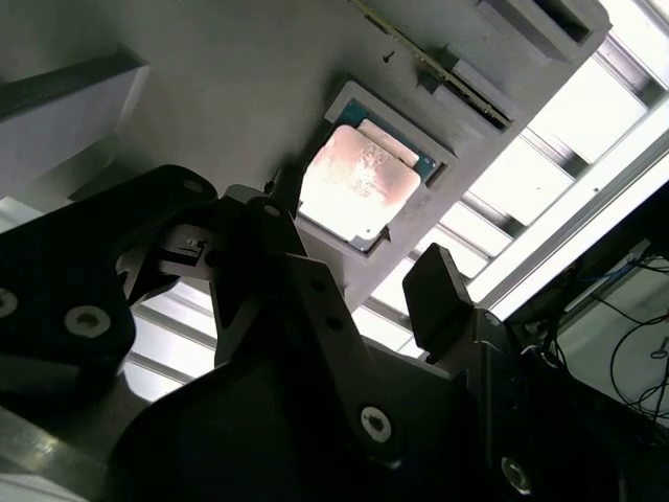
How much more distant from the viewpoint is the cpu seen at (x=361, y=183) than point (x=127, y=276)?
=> about 3.3 inches
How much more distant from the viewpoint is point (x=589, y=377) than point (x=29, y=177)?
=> about 46.6 inches
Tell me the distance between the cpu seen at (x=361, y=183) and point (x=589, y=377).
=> about 57.3 inches
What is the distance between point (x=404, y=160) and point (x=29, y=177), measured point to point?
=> about 5.1 inches
